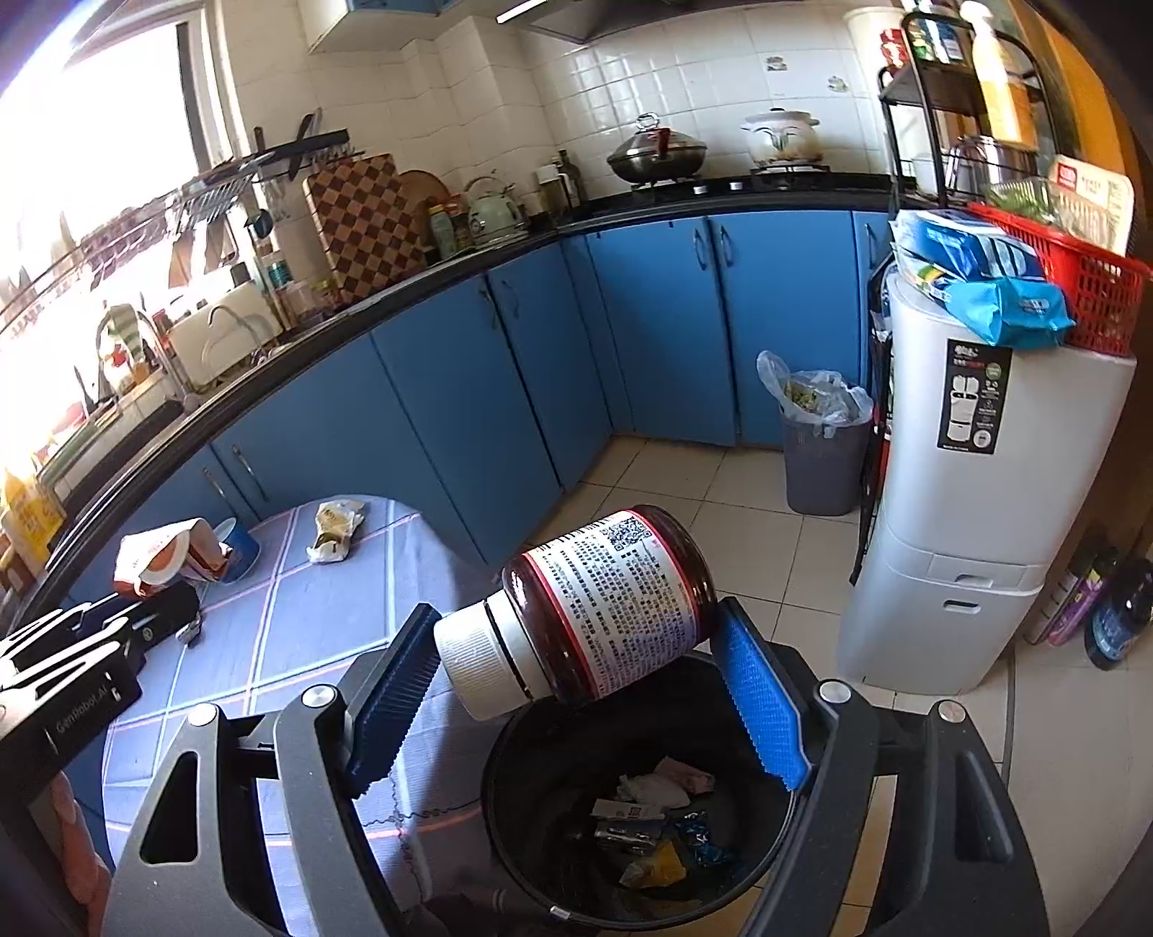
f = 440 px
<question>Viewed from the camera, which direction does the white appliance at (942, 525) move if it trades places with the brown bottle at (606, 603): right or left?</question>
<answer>left</answer>
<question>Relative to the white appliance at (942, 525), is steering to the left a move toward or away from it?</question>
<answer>away from</answer>
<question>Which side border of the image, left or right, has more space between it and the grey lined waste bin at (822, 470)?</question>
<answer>left</answer>
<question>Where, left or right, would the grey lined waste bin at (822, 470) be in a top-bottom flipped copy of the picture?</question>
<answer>right</answer>
